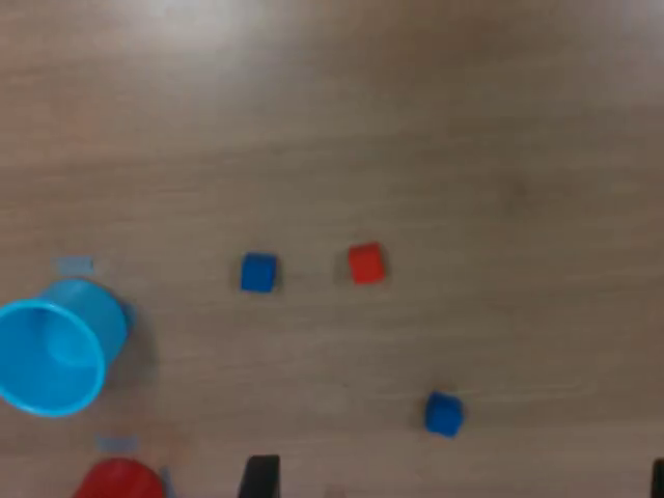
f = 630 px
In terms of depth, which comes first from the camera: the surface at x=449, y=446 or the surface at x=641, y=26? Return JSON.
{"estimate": "surface at x=641, y=26"}

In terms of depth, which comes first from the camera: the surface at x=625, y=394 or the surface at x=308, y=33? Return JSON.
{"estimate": "surface at x=308, y=33"}

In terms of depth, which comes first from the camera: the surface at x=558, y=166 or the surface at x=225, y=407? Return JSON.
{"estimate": "surface at x=558, y=166"}

